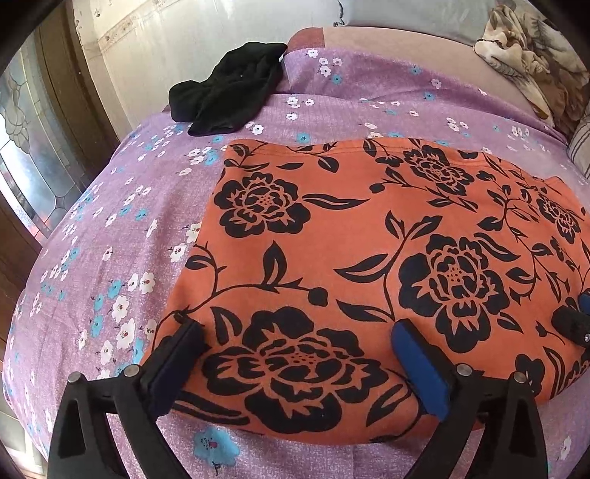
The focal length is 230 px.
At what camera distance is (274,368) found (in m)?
0.091

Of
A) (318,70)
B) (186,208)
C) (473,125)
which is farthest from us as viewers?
(318,70)

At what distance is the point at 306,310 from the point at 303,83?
49.0 cm

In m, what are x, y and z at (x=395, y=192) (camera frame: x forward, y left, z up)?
(0.159, -0.074, 0.036)

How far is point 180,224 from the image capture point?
0.703ft

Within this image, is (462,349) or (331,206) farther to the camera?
(331,206)

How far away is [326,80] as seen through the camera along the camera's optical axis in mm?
410

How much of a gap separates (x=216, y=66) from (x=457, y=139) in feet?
1.982

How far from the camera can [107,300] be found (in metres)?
0.159

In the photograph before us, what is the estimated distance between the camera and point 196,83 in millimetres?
399

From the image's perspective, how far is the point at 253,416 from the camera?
0.239ft

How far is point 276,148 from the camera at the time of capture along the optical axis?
0.743 feet

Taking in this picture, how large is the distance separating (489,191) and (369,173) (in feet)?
0.414

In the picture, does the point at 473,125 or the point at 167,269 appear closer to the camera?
the point at 167,269

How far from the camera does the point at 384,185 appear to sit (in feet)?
0.548

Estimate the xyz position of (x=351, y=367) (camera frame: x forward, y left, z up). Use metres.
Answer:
(0.090, -0.025, -0.056)

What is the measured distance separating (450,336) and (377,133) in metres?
0.290

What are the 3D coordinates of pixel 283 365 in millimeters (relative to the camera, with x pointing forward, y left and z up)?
(92, 5, -56)

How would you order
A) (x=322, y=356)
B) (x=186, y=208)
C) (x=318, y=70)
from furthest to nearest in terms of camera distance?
(x=318, y=70)
(x=186, y=208)
(x=322, y=356)

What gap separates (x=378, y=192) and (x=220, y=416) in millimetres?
169

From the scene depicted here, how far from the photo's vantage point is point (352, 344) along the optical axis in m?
0.099

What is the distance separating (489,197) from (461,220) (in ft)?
0.228

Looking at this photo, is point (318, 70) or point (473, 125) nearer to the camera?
point (473, 125)
